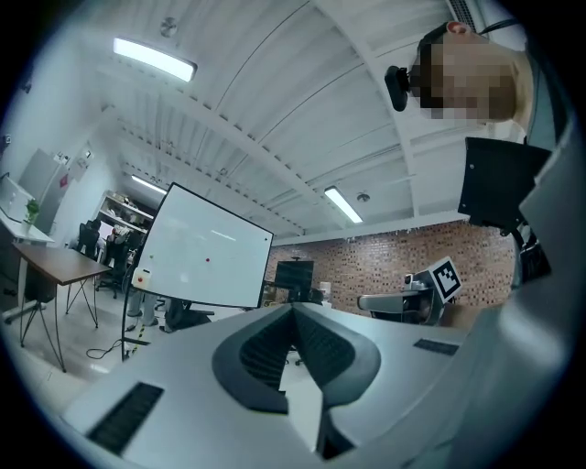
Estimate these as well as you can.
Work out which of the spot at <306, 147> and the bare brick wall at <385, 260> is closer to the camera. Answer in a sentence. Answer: Comparing the spot at <306, 147> and the bare brick wall at <385, 260>, the smaller distance from the camera belongs to the spot at <306, 147>.
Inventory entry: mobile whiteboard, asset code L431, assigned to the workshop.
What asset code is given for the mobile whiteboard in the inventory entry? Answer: L431
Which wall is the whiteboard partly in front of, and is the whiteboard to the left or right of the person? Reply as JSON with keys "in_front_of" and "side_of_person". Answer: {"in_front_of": "brick wall", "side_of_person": "left"}
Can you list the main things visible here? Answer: I can see a whiteboard, a brick wall, ceiling lights, a wooden-topped table, a monitor, a black-and-white marker, gripper jaws and a person with a blurred face.
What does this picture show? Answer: It is a fisheye view past a gripper's dark jaws into a bright workspace with a whiteboard, a brick wall and a person at the upper right.
